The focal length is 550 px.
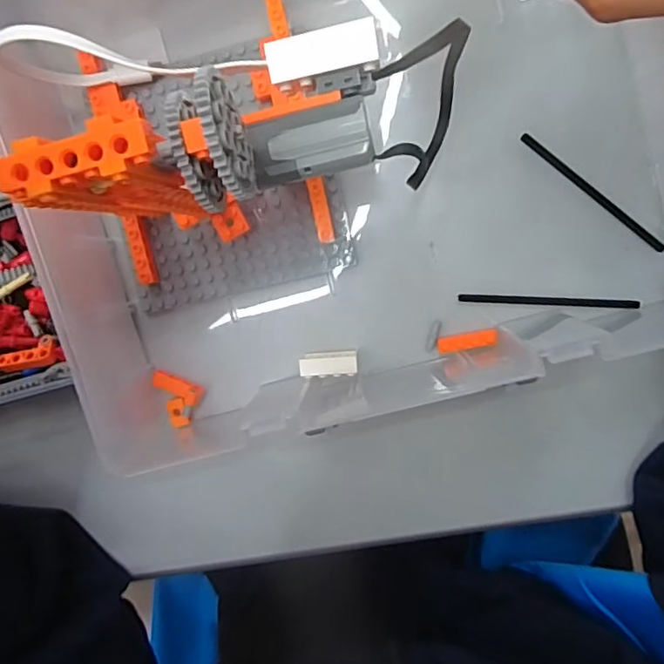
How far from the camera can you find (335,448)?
0.326 meters

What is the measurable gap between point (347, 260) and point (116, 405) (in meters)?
0.142

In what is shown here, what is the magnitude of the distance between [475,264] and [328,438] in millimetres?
132

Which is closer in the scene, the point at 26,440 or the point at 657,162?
the point at 657,162

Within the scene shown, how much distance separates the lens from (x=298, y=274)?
30.3 cm

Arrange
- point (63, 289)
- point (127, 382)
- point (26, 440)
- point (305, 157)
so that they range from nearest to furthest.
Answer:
1. point (305, 157)
2. point (63, 289)
3. point (127, 382)
4. point (26, 440)

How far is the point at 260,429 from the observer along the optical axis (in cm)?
25.5

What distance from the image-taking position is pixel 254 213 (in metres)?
0.301

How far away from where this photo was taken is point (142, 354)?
12.37 inches

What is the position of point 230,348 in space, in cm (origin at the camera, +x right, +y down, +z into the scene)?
(-5.8, 0.9, 31.3)

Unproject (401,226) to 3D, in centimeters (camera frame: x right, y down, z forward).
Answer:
(3.8, -5.8, 30.3)

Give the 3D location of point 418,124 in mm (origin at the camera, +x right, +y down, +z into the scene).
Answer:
(46, -110, 289)

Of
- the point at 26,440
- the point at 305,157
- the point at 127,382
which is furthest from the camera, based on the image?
the point at 26,440

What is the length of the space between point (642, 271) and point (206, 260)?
0.238 metres

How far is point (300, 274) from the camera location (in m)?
0.303

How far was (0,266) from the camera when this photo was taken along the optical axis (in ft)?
0.988

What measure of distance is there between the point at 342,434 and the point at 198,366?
0.094m

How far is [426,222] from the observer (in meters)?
0.302

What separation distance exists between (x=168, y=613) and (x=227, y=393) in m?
0.275

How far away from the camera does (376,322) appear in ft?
1.023

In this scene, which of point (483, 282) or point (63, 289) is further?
point (483, 282)

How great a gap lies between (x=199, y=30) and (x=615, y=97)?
0.223 m
